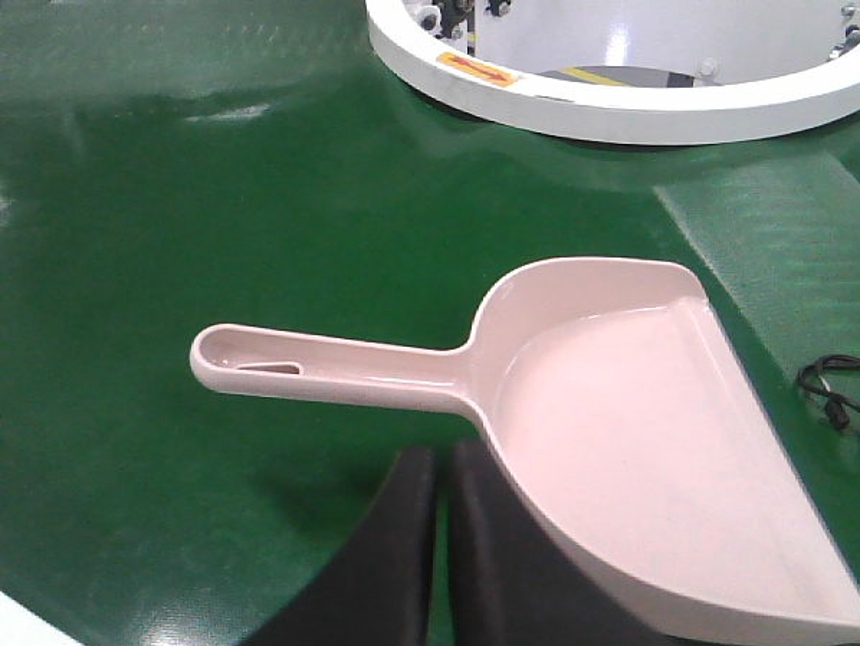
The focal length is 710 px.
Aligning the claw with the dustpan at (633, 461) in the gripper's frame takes 0.103m right and 0.132m down.
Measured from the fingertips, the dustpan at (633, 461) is 0.266m away.
